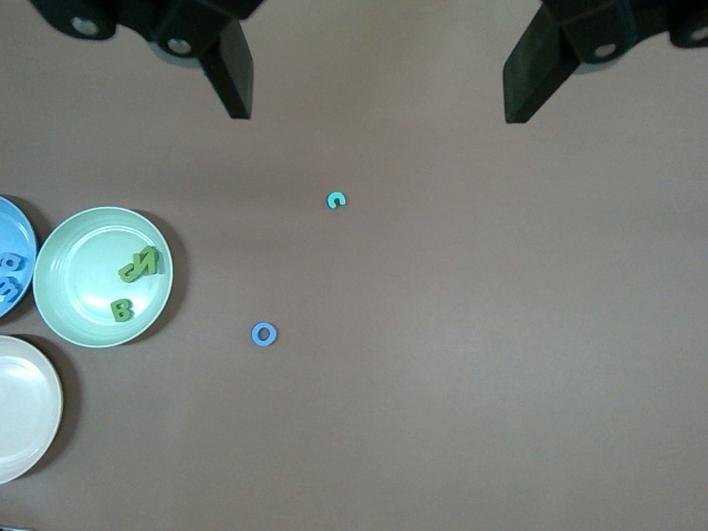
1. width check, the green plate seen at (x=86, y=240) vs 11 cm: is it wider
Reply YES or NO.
YES
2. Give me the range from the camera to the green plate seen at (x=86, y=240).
62.4 cm
